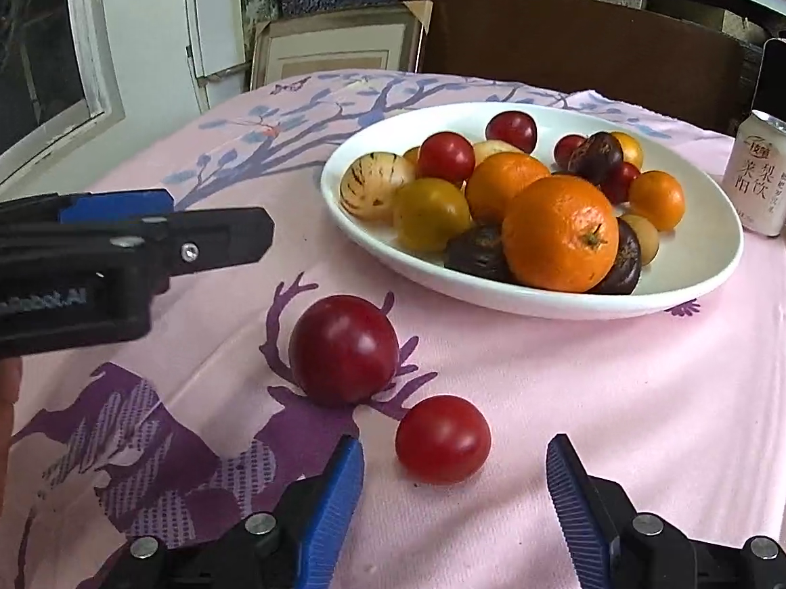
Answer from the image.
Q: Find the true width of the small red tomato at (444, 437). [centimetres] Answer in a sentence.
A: Measured across, the small red tomato at (444, 437) comes to 2.9 centimetres.
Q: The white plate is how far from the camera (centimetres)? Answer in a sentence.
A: The camera sees the white plate at a depth of 19.8 centimetres.
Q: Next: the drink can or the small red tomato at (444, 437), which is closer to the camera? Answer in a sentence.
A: Between the drink can and the small red tomato at (444, 437), the one that comes first in depth is the small red tomato.
